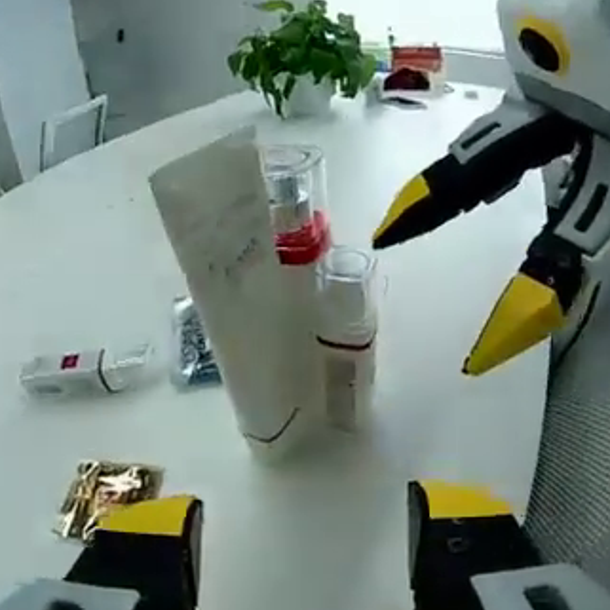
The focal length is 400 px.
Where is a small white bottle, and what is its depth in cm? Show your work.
Pixel: (346, 322)
Opposite edges: (316, 339), (375, 339)
Size in pixels = 375 - 316 = 59 px
Physical size ~ 2.9 cm
Depth = focal length * physical size / size in pixels = 400 * 2.9 / 59 = 19.7 cm
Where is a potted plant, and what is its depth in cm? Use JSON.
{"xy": [312, 57], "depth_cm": 84.1}
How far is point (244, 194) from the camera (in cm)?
15.1
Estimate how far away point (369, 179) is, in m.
0.590
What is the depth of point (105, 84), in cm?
288.6
